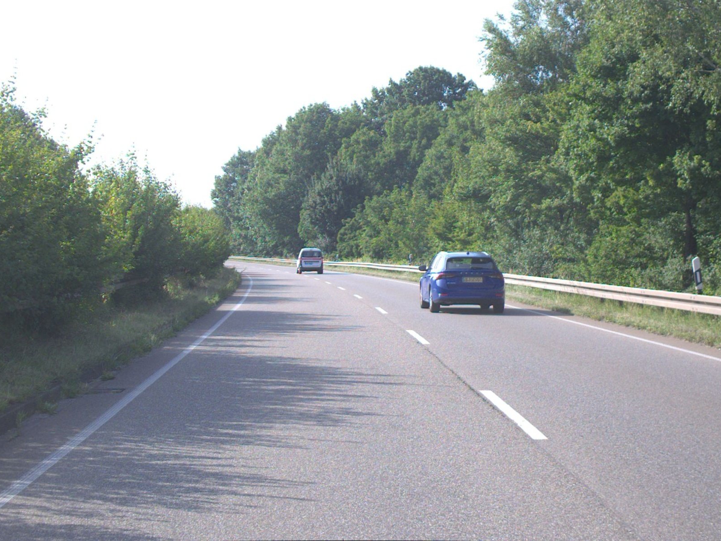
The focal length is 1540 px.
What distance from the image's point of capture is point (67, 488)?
9802mm

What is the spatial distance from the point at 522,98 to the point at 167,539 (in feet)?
169

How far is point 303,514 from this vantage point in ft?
29.3

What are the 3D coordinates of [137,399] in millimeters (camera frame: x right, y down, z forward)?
(-2217, 1271, 15341)

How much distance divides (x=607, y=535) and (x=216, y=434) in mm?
5013

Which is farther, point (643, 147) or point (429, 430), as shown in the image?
point (643, 147)

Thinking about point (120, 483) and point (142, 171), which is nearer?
point (120, 483)

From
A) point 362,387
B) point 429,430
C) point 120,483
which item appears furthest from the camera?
point 362,387

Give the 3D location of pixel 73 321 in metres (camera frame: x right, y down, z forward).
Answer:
(-3.97, 0.70, 21.31)

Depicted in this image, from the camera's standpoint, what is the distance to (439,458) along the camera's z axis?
1132 centimetres

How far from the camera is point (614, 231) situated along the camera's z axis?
2117 inches

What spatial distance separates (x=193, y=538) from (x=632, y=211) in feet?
142

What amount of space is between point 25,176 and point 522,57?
137 ft

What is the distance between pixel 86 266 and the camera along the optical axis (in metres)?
19.4

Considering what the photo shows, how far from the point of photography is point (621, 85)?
38.6 metres

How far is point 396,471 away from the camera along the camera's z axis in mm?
10566

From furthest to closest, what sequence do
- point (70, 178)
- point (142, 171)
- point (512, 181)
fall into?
point (512, 181)
point (142, 171)
point (70, 178)

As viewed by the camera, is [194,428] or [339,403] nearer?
[194,428]

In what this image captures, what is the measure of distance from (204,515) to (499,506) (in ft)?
5.76

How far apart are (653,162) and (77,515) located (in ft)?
102

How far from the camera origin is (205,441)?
40.1ft

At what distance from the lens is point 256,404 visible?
14885 millimetres

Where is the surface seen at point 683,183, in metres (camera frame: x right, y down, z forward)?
(8.31, -2.22, 39.84)
